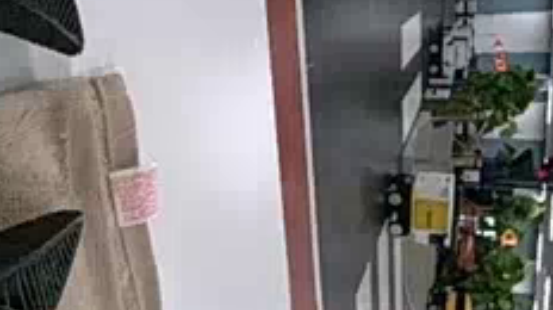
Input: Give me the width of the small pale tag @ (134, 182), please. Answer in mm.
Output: approx. 18 mm
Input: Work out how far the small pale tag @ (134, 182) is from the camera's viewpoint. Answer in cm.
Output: approx. 23.1 cm
